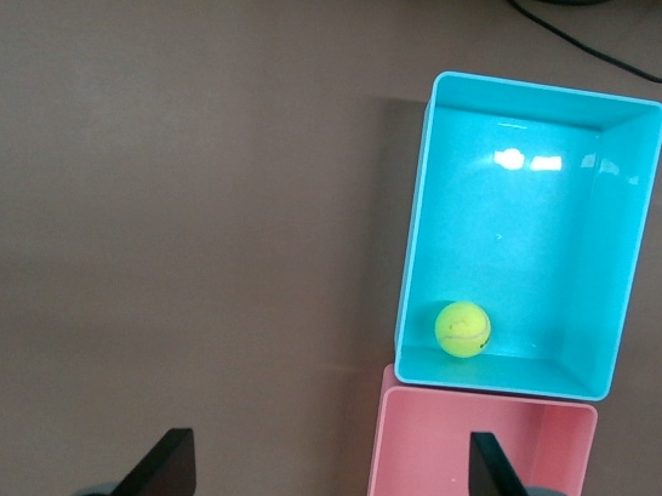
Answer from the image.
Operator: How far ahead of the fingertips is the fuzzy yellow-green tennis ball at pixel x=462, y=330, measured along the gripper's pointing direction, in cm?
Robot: 38.6 centimetres
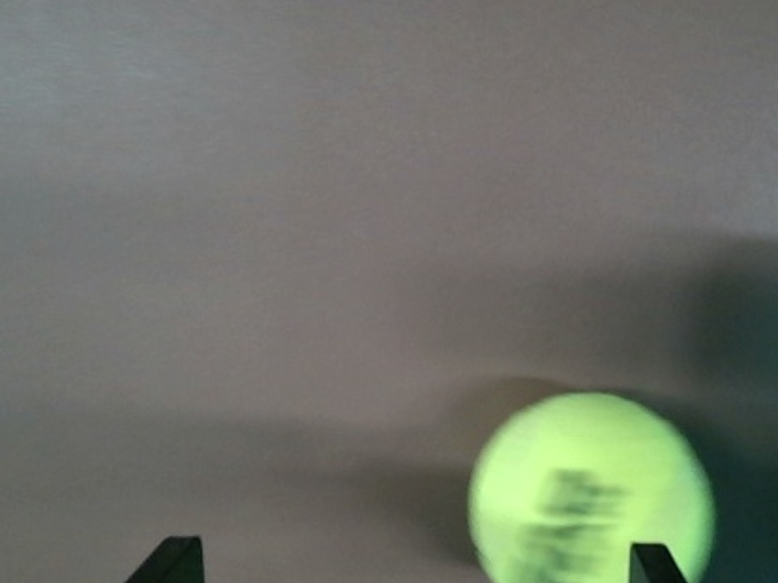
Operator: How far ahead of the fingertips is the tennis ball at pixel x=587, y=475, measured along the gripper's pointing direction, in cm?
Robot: 4.1 centimetres
